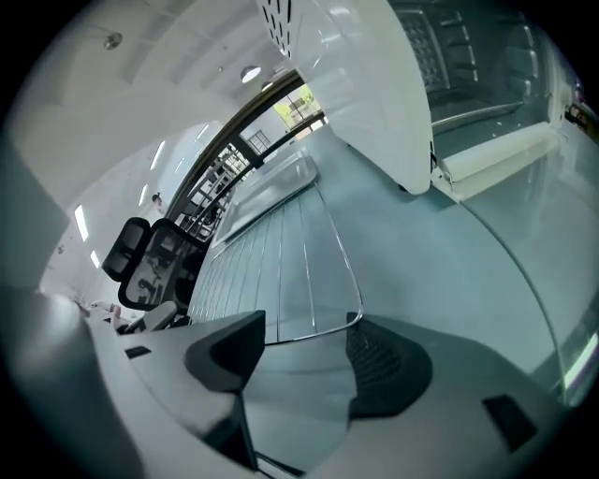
Could you tell me how far apart the spot at 253,165 and the spot at 299,251 really are? Reply in plain English.

Measured in 3D, the distance from the spot at 253,165 to the spot at 299,251 is 705 millimeters.

How far is the spot at 205,266 located from the spot at 184,243? Reply in plain English.

The distance separating the spot at 205,266 and the spot at 184,243 is roughly 526 millimeters.

Which one is less deep in the scene, the spot at 205,266 or the spot at 286,362? Reply in plain English.

Of the spot at 205,266 and the spot at 286,362, the one in front from the camera's view is the spot at 286,362.

The spot at 253,165 closer than 300 millimeters to the lens?

no

please estimate depth for the spot at 184,243
Reply in plain English.

The depth at the spot at 184,243 is 684 millimeters.

The spot at 414,255 is less than 140 millimeters from camera, true?

yes

Quick one: depth of the spot at 343,283? Reply in plain English.

The camera is separated from the spot at 343,283 by 125 millimeters.

Depth estimate for the spot at 299,251, please. Reply in plain English.

The depth at the spot at 299,251 is 176 millimeters.

